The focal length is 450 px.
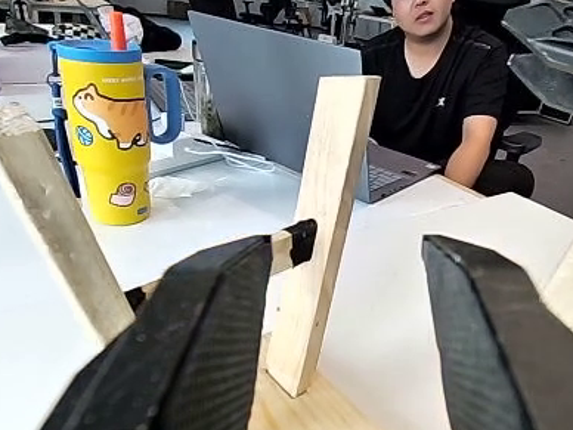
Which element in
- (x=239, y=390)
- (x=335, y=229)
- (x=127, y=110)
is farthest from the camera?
(x=127, y=110)

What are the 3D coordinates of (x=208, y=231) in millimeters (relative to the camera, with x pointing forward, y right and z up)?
(574, -95, -21)

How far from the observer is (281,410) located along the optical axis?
273 mm

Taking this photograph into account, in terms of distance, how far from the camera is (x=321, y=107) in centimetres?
22.9

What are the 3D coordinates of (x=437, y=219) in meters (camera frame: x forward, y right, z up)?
(0.635, 0.223, -0.007)

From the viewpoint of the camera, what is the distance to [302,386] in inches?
11.07

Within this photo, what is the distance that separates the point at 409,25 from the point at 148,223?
2.748 feet

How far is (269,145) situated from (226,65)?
14.3 centimetres

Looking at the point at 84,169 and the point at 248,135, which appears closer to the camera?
the point at 84,169

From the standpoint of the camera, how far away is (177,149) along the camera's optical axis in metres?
0.719

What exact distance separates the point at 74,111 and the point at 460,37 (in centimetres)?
94.1

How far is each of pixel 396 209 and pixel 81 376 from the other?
629 millimetres

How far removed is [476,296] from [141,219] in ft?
1.856

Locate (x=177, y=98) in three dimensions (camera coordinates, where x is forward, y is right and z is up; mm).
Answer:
(600, -138, 150)

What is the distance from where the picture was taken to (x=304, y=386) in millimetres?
283

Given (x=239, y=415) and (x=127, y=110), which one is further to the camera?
(x=127, y=110)

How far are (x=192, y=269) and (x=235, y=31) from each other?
65.1cm

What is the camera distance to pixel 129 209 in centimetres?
57.6

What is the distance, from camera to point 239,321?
0.257 ft

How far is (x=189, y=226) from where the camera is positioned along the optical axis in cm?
58.0

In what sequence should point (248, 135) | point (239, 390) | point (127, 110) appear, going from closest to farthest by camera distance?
point (239, 390), point (127, 110), point (248, 135)

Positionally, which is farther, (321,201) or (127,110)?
(127,110)

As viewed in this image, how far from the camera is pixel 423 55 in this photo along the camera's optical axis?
3.719ft
